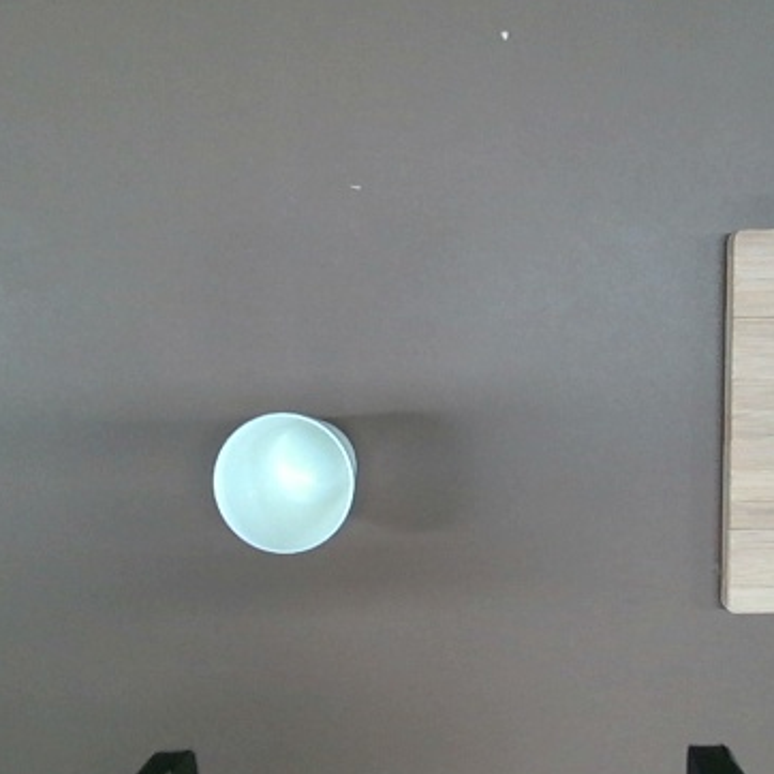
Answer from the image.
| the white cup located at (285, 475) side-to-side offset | Left 12.0cm. |
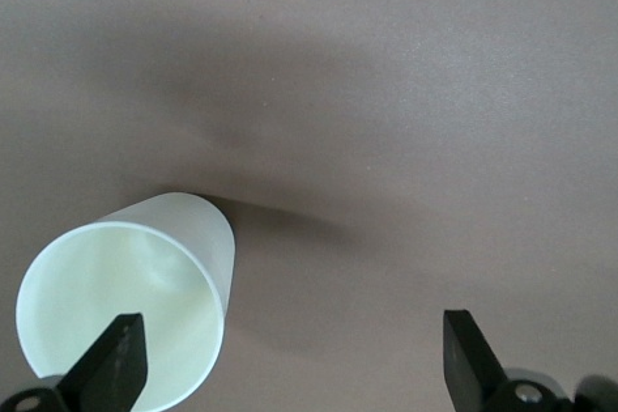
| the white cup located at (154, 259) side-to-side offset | Left 7.9cm. |
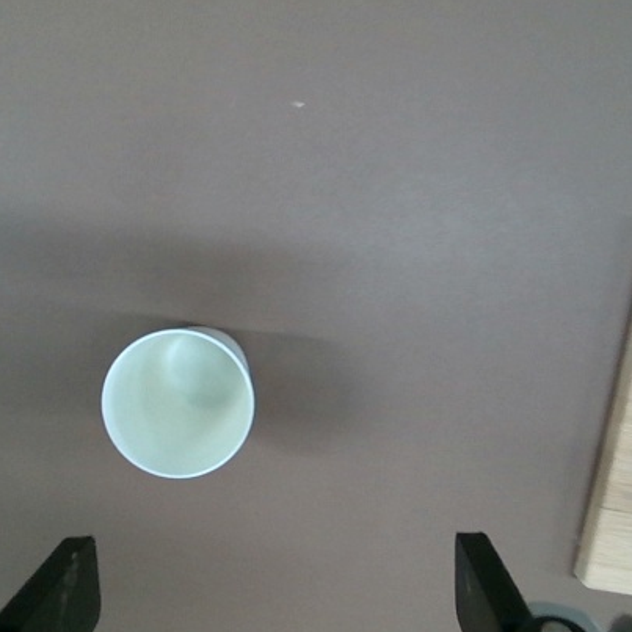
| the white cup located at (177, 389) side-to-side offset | Left 7.4cm. |
